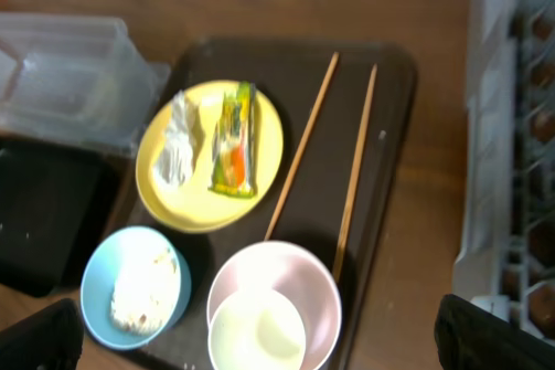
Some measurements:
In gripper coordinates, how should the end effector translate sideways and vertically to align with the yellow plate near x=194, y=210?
You'd move 67 millimetres to the left and 114 millimetres down.
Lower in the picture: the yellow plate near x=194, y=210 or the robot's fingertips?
In the picture, the robot's fingertips appear lower than the yellow plate near x=194, y=210.
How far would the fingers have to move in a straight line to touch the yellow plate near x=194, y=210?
325 millimetres, roughly.
